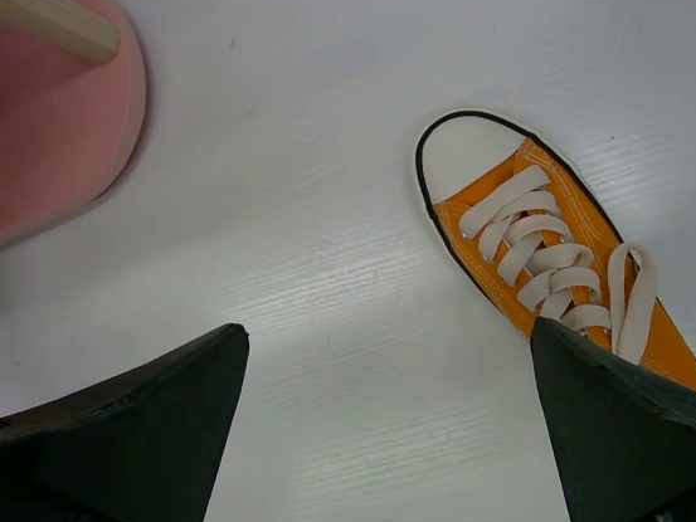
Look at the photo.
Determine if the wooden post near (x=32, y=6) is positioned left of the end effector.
Yes
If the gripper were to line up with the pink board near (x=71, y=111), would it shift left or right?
Left
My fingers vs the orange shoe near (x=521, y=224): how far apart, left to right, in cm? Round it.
Right 7 centimeters
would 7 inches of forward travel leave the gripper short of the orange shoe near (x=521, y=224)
No
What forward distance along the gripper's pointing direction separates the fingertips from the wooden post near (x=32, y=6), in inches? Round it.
8 inches
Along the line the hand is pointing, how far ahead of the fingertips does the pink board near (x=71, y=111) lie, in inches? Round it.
9 inches
